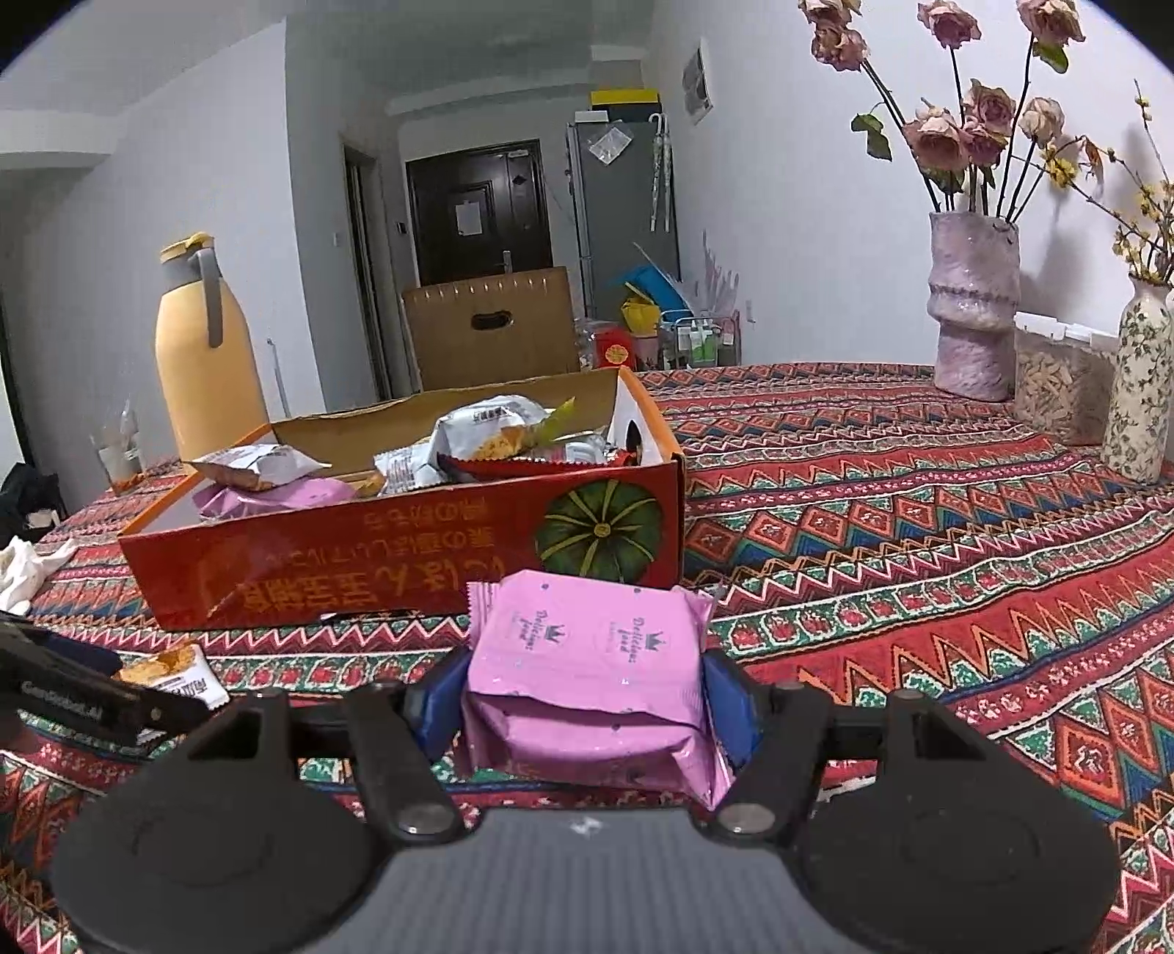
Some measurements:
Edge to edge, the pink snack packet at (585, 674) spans 2.2 inches.
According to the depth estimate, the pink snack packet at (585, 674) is 4.9 inches from the camera.
